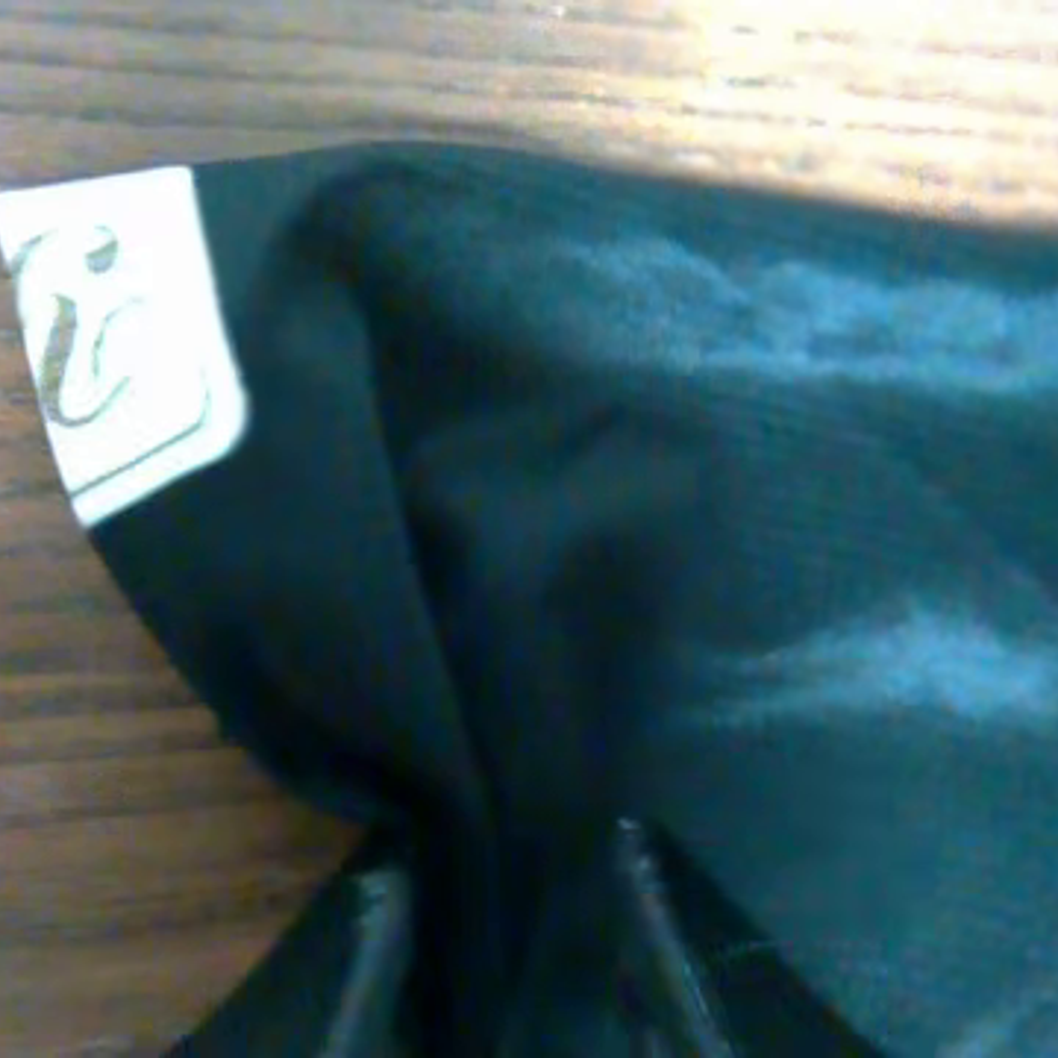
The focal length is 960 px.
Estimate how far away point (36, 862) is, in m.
0.094
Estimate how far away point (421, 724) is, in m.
0.096
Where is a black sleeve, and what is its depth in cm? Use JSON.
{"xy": [806, 589], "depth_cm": 10.8}
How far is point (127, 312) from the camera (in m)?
0.097
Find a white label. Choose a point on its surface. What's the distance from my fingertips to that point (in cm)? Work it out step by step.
Where the fingertips would meet: at (508, 868), depth ≈ 9.5 cm
White label: at (124, 336), depth ≈ 9.7 cm
Forward = object depth - fingertip depth = 9.7 - 9.5 = 0.2 cm
Right of the fingertips ≈ -3.9 cm
Down from the fingertips ≈ -5.3 cm
Straight-line distance = √(forward² + right² + down²) = √(0.2² + (-3.9)² + (-5.3)²) = 6.6 cm
